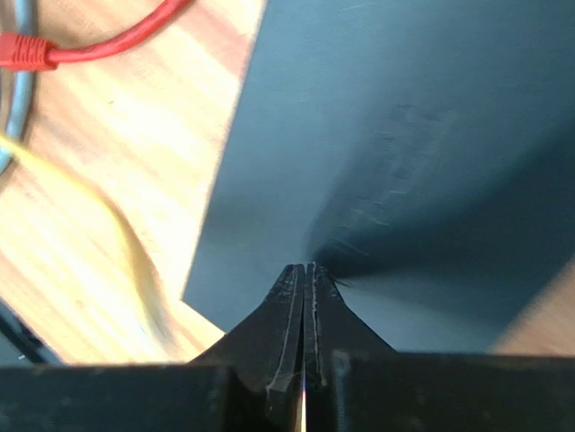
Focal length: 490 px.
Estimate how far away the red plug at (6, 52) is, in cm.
20.4
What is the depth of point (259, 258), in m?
0.167
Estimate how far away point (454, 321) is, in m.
0.145
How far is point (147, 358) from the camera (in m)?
0.278
